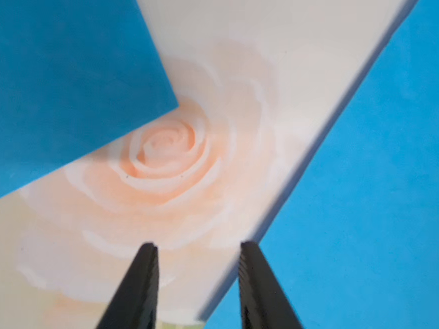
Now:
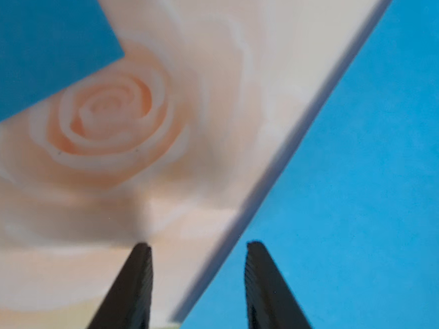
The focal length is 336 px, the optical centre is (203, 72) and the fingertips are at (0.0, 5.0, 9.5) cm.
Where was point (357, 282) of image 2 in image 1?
[350, 293]
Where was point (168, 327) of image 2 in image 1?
[195, 324]
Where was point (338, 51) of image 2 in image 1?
[332, 105]
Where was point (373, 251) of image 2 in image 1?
[362, 266]
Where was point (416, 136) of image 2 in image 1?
[394, 170]
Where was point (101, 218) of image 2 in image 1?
[152, 229]
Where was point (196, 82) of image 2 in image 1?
[227, 126]
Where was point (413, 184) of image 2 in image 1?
[393, 211]
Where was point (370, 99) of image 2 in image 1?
[357, 141]
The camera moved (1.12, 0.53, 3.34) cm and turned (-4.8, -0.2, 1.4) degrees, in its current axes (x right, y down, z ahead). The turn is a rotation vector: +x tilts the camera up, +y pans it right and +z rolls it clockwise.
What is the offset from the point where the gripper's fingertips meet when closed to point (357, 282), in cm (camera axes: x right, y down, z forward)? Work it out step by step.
Same point in image 1: (350, 293)
Lens distortion: small, but non-square pixels can throw off triangulation
Depth ≈ 13.1 cm
Right of the camera ≈ 6.0 cm
Down from the camera ≈ 7.7 cm
From the fingertips = (right, down, depth) - fingertips = (6.0, 7.7, 13.1) - (0.0, 5.0, 9.5) = (6.0, 2.7, 3.6) cm
If I closed now, would that point be between the fingertips? no
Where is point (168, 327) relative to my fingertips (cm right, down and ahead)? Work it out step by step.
Same point in image 1: (195, 324)
Lens distortion: small
With the camera's turn undone = (195, 324) rotated by (4.8, 0.2, -1.4) degrees = (202, 283)
Shift in y = 283 - 327 = -44 px
Pixels from centre = 283 - 72 = 211 px
Depth = (focal length · move down - pixels from centre · move ahead) / shift = (336 · 0.53 - 211 · 3.34) / (-44) = (178.08 - 704.74) / (-44) = -526.66 / (-44) = 12.0 cm
Right of the camera ≈ -1.2 cm
Down from the camera ≈ 8.5 cm
From the fingertips = (right, down, depth) - fingertips = (-1.2, 8.5, 12.0) - (0.0, 5.0, 9.5) = (-1.2, 3.5, 2.5) cm
If I closed now, would that point be between the fingertips? no
